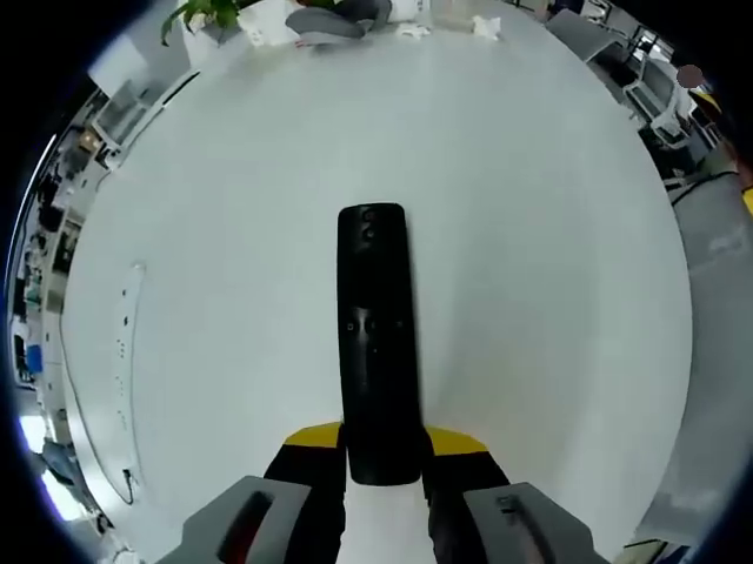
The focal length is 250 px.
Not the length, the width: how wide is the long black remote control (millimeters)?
Side to side, the width of the long black remote control is about 35 mm.
